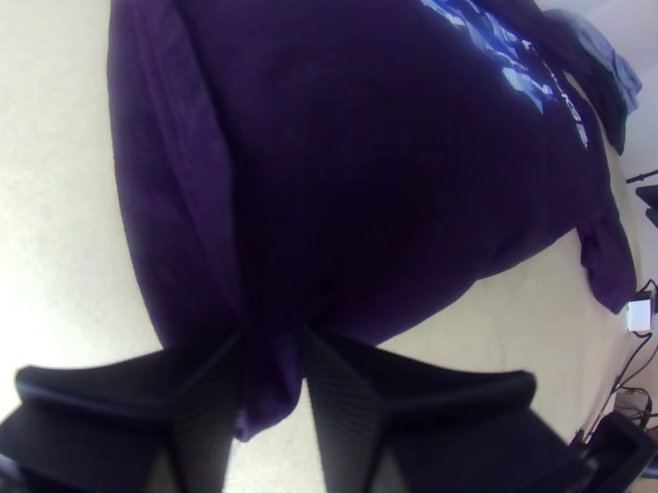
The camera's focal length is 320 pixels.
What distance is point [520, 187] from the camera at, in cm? ~20.2 cm.
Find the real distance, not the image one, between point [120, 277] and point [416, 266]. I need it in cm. ~13.3 cm.
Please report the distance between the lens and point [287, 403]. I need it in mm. ~115 mm.
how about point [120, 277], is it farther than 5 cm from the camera Yes.
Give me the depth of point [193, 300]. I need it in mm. ~107 mm.
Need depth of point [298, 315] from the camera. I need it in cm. ~12.5 cm.
